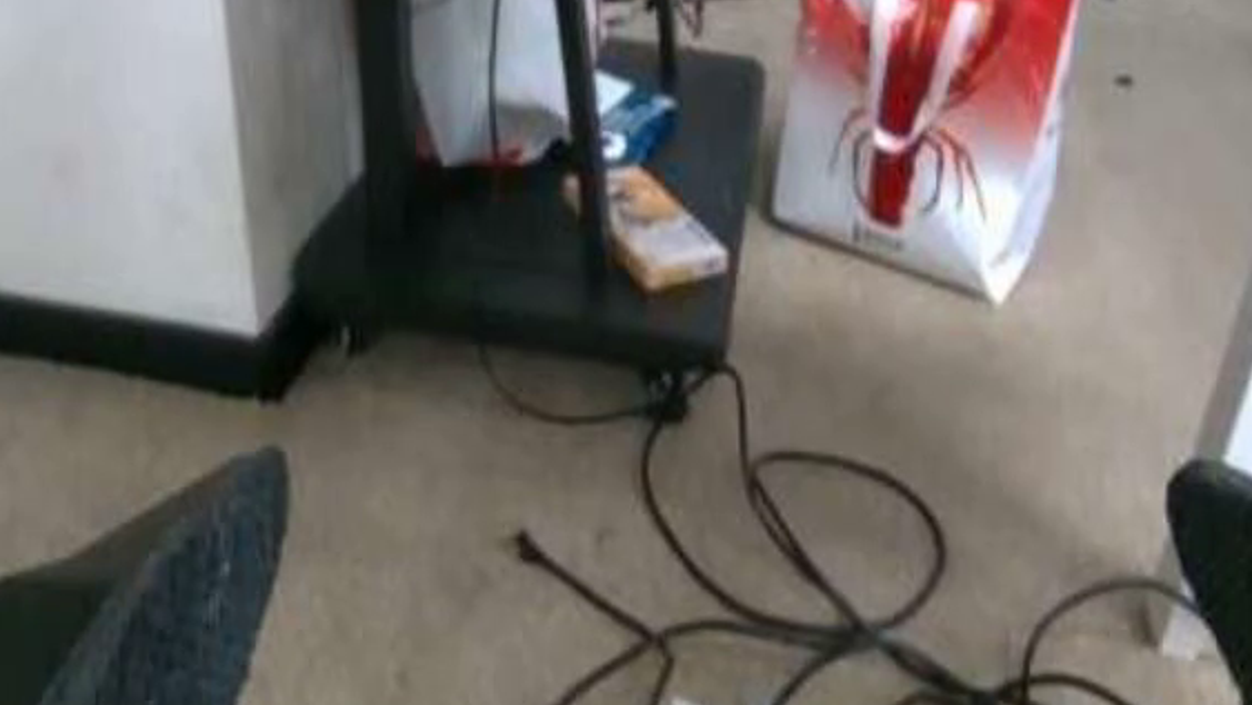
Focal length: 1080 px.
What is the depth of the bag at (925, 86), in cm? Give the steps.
Actual size ≈ 29.7 cm
Opposite edges: (795, 69), (1062, 105)
Apparent size = √((1062 − 795)² + (105 − 69)²) = 269 px
Depth = focal length × actual size ÷ apparent size = 1080 × 29.7 ÷ 269 = 119.2 cm
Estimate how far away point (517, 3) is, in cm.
106.9
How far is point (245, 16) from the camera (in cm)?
89.5
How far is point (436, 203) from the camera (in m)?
1.13
